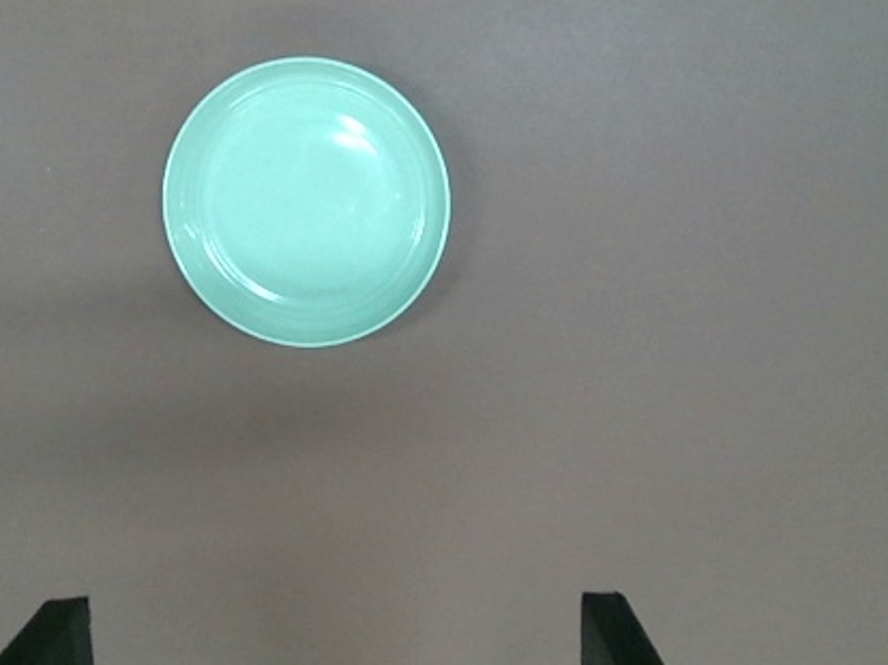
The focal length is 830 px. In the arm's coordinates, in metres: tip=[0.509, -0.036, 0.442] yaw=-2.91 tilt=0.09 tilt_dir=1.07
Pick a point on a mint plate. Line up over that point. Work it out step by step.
Mint plate: pixel (305, 204)
Spot straight below the gripper: (404, 284)
Error right in the image: about -0.070 m
Error up in the image: about 0.056 m
Image right, in the arm's axes = (cos(yaw), sin(yaw)) = (cos(-2.91), sin(-2.91)) = (-0.973, -0.230)
Image up, in the arm's axes = (-sin(yaw), cos(yaw)) = (0.230, -0.973)
Move = error right * image right + error up * image up = -0.070 * (-0.973, -0.230) + 0.056 * (0.230, -0.973) = (0.081, -0.038) m
Goal = tip + move = (0.509, -0.036) + (0.081, -0.038) = (0.590, -0.074) m
Length of the move = sqrt(0.081^2 + (-0.038)^2) = 0.089 m
Lined up before moving (within 0.02 m)? 0.089 >= 0.02, so no
